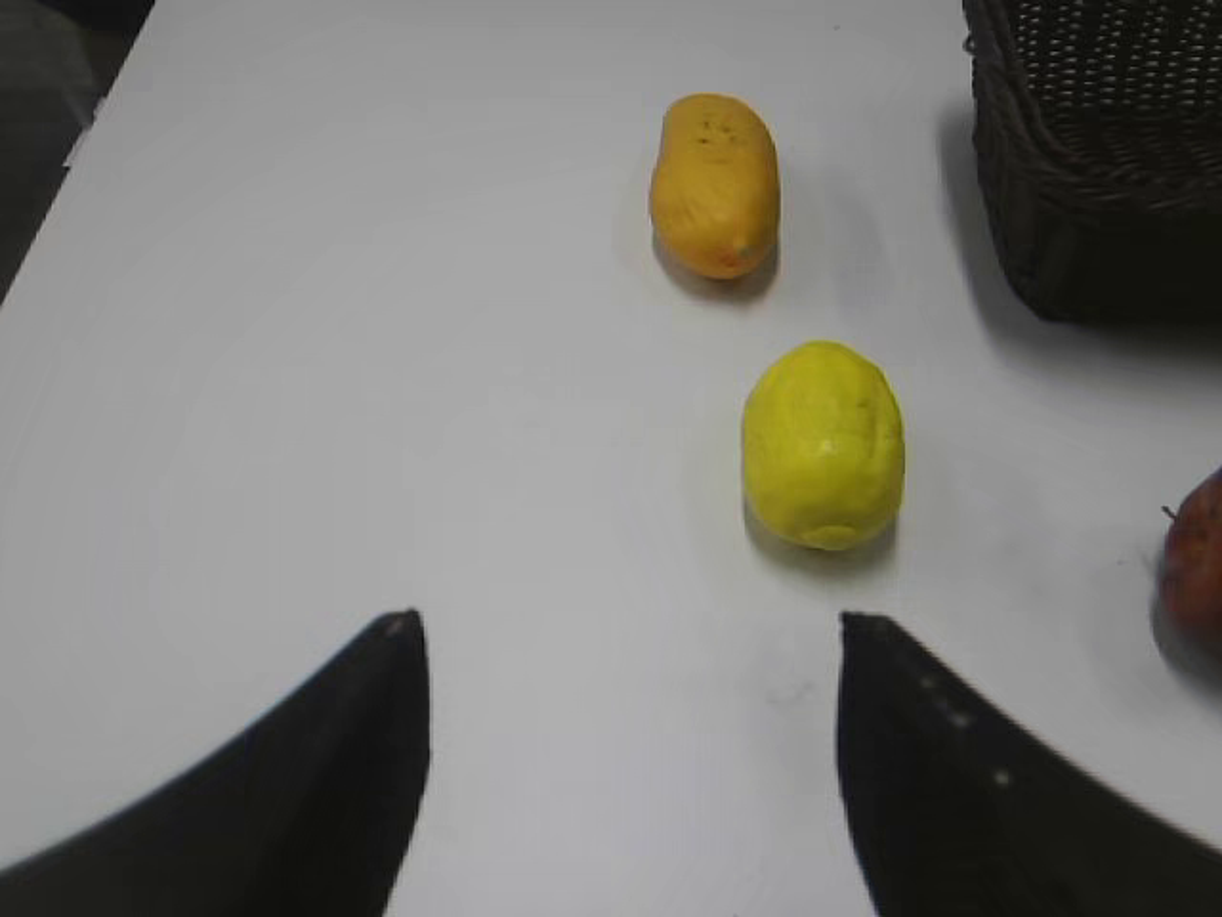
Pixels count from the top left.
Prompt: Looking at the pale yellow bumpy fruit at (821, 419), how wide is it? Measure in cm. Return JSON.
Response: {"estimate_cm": 5.4}

